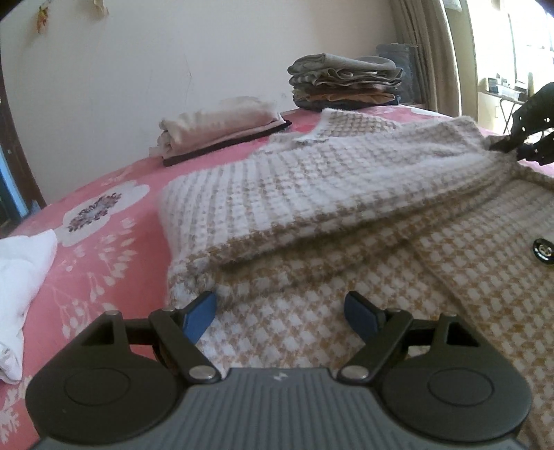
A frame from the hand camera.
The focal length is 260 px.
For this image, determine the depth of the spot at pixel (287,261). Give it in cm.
16.2 centimetres.
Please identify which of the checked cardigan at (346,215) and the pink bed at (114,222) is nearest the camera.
The checked cardigan.
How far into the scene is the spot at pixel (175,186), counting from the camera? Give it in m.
0.254 metres.
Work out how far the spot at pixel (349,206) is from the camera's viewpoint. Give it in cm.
17.1 centimetres.
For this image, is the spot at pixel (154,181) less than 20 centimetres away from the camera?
Nope.
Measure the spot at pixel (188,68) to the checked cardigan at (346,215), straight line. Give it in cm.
140.5 centimetres.
